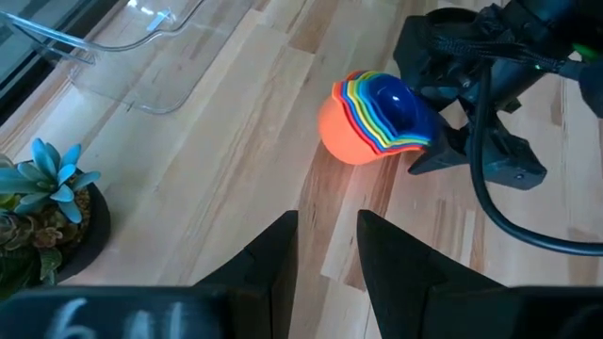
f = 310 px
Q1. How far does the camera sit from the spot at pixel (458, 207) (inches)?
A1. 12.3

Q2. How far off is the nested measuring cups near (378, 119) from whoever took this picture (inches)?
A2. 10.0

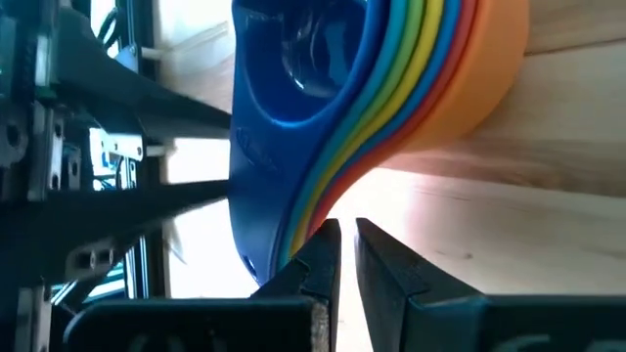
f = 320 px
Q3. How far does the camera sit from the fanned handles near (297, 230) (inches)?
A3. 3.9

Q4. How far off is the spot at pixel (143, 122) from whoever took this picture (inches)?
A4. 5.2

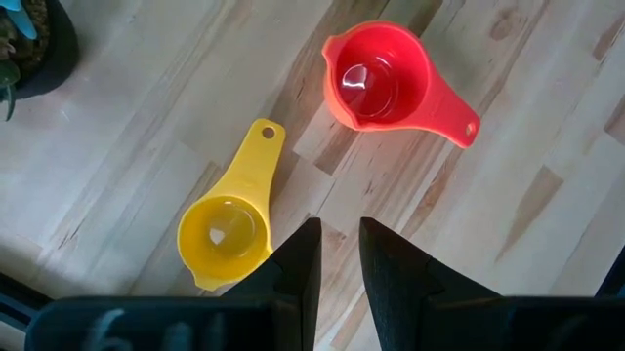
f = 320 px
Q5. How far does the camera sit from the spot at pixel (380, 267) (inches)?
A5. 3.2

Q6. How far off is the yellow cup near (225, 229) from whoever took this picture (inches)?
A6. 11.1

